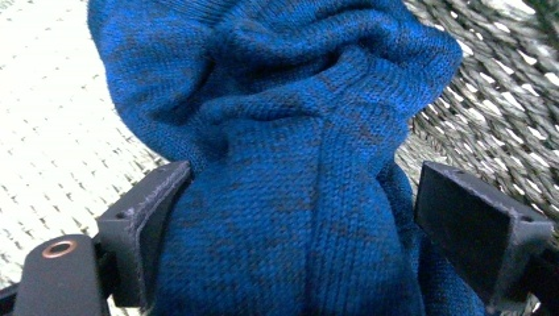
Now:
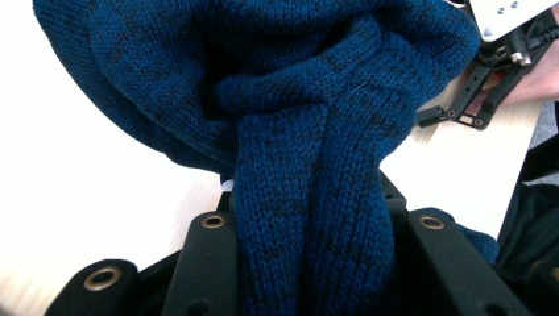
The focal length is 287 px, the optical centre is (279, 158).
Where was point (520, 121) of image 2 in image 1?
out of view
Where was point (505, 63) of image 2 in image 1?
out of view
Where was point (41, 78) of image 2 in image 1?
out of view
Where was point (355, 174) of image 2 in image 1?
moved
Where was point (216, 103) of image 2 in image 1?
moved
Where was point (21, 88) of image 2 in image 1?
out of view
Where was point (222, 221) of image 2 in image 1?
on the gripper
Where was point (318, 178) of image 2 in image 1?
moved
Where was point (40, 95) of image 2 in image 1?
out of view
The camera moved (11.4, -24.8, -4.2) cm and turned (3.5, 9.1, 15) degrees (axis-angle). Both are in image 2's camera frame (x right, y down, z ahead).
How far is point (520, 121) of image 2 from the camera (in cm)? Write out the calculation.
Match in image 1: out of view, so can't triangulate
Depth by eye: about 31.2 cm
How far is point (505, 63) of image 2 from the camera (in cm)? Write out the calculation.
Match in image 1: out of view, so can't triangulate
Depth by eye: about 23.3 cm
